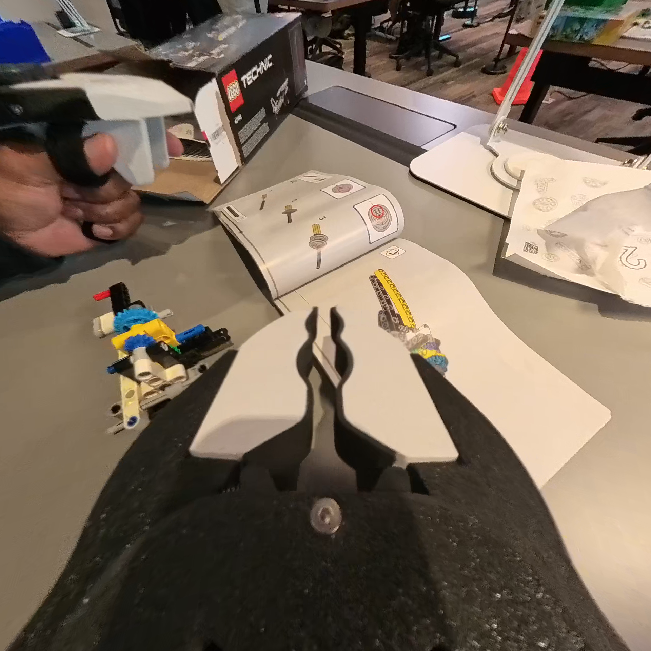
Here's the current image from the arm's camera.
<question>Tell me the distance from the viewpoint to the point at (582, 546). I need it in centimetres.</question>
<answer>Looks like 12.8cm.</answer>
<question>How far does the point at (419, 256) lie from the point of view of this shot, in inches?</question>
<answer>Approximately 8.6in.</answer>
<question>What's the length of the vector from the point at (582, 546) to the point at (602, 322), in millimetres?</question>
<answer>It's about 146mm.</answer>
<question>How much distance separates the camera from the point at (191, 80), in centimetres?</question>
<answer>Somewhere near 30.6cm.</answer>
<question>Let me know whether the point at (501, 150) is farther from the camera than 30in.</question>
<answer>No</answer>
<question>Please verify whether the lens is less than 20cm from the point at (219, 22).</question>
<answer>No</answer>
